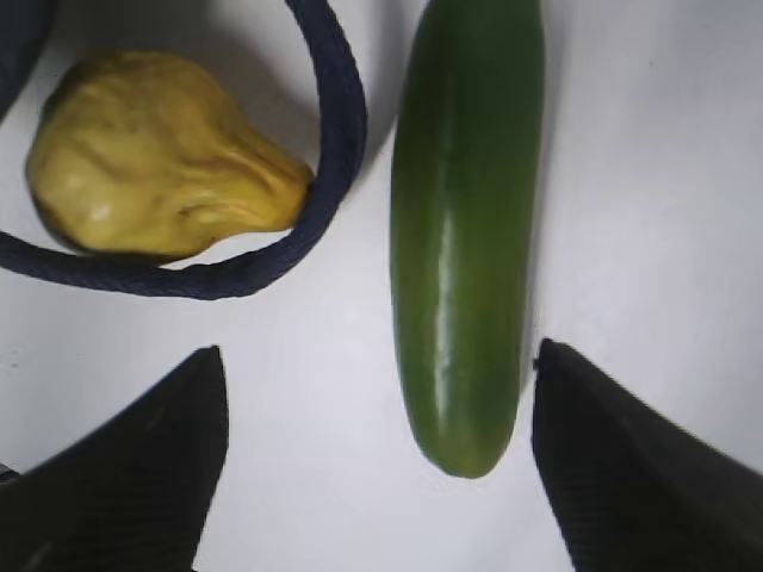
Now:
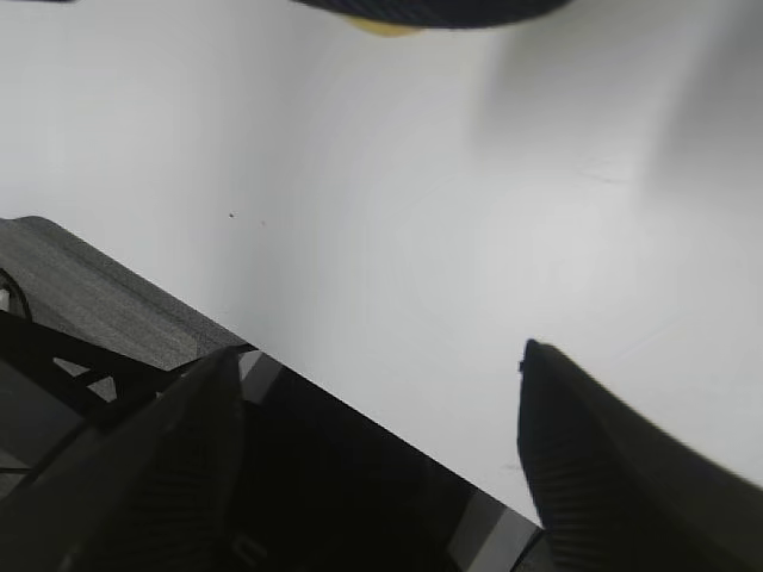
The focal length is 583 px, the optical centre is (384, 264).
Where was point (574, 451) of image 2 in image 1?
on the gripper
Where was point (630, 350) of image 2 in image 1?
[417, 491]
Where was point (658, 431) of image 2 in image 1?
on the gripper
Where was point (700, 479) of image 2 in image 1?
on the gripper
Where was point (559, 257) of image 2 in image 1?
[374, 423]
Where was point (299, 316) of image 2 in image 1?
hidden
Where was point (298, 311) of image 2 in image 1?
hidden
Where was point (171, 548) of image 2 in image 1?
on the gripper
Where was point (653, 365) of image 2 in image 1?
[432, 502]
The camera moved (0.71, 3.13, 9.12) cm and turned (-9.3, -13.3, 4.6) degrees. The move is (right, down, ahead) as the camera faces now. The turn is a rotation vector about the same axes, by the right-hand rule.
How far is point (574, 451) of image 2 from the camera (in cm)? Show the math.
In image 1: it moves with the camera, so can't triangulate
Depth by eye ≈ 9.2 cm
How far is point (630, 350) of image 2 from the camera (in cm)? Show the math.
In image 1: (417, 491)
Lens distortion: small
Corrected for the turn = (417, 491) rotated by (9.3, 13.3, -4.6) degrees = (567, 386)
Parallax in x = 567 − 630 = -63 px
Pixels from centre = 567 − 384 = 183 px
Depth = (focal length × move right − pixels from centre × move ahead) ÷ parallax = (583 × 0.71 − 183 × 9.12) ÷ (-63) = (413.93 − 1668.96) ÷ (-63) = -1255.03 ÷ (-63) = 19.9 cm
